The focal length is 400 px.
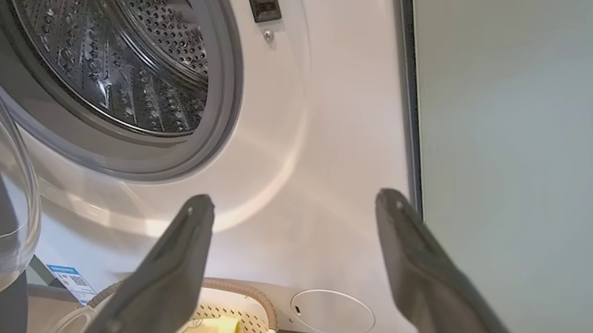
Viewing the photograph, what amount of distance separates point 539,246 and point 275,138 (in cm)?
26.0

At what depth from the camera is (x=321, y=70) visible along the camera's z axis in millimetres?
298

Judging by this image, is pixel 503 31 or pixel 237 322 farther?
pixel 237 322

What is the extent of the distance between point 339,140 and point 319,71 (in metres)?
0.064

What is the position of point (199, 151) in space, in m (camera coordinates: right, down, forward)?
(-0.100, -0.015, 0.409)

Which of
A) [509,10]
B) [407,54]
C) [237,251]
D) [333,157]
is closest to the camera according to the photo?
[509,10]

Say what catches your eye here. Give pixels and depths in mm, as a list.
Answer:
- basket [265, 317]: 499 mm
- machine [314, 104]: 320 mm

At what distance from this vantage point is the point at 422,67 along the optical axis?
27.7 cm

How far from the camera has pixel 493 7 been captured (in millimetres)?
241

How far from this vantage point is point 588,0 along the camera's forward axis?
0.225 metres

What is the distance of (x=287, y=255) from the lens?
45.5cm

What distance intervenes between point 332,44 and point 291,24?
37mm

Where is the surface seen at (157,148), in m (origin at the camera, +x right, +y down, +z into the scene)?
(-0.158, -0.019, 0.451)

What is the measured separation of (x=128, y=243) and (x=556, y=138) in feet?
1.616

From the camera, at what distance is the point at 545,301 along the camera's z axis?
0.405 meters

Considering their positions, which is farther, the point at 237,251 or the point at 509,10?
the point at 237,251

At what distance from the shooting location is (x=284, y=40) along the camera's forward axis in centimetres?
30.7

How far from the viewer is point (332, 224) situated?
15.93 inches
